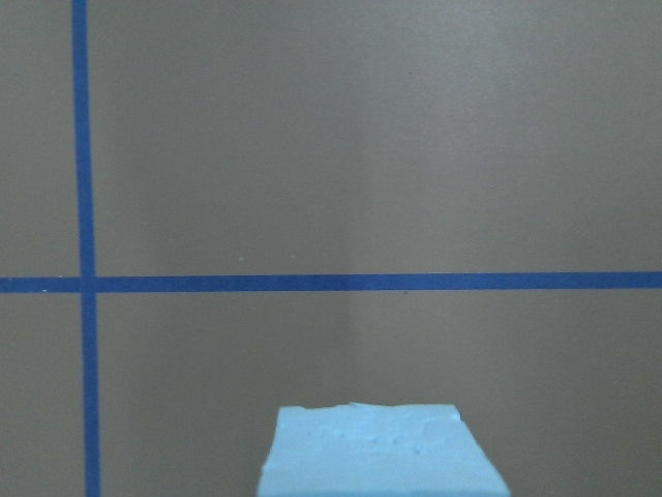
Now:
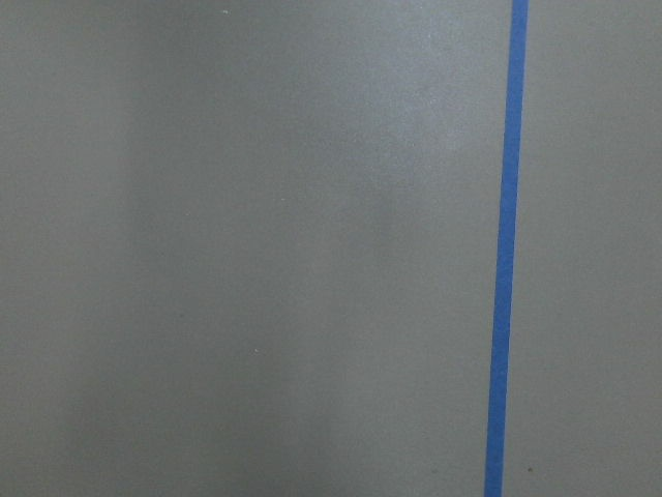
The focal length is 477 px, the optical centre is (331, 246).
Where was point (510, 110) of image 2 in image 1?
out of view
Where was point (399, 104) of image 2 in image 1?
out of view
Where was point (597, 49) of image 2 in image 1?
out of view
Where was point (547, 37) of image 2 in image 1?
out of view
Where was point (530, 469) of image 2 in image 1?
out of view
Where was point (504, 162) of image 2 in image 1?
out of view
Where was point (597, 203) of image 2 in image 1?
out of view
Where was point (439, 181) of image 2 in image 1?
out of view
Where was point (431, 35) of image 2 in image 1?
out of view
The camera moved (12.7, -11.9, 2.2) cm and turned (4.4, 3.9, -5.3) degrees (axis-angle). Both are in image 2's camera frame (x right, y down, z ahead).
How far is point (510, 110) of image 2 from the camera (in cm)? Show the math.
Match in image 1: out of view, so can't triangulate
Depth by eye: about 29.8 cm
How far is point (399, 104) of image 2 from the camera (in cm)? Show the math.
Match in image 1: out of view, so can't triangulate
Depth by eye: about 29.7 cm
